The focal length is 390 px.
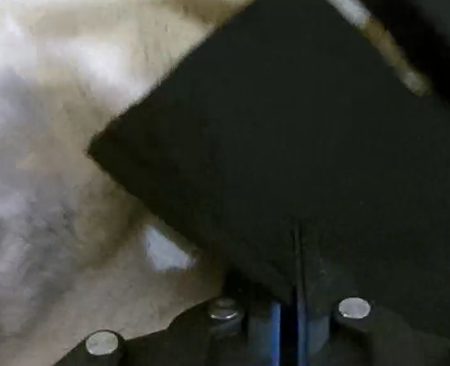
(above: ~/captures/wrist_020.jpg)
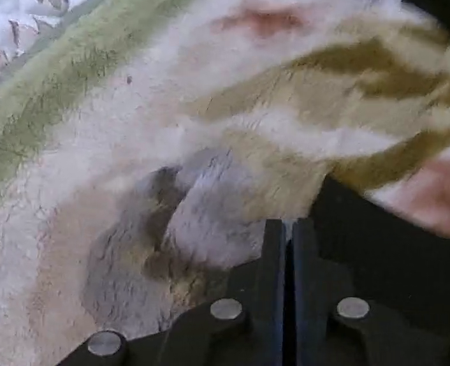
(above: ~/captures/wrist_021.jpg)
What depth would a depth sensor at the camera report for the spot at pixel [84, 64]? Approximately 19.5 cm
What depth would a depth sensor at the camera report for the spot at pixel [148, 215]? Approximately 16.3 cm
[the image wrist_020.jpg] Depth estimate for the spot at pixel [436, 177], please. Approximately 15.1 cm
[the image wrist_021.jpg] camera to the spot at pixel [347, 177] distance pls Approximately 15.2 cm
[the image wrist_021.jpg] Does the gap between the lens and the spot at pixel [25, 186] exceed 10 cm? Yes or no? Yes
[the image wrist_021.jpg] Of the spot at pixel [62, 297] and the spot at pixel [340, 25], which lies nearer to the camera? The spot at pixel [62, 297]
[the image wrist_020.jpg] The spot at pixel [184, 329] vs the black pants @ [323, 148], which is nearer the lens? The spot at pixel [184, 329]
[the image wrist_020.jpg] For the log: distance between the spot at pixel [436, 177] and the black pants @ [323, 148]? Approximately 5.7 cm
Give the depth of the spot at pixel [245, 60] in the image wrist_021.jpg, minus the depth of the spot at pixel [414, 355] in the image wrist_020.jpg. 14.4 cm
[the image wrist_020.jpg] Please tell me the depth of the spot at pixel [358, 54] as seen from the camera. Approximately 16.2 cm
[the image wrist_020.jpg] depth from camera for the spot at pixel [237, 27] Approximately 14.0 cm
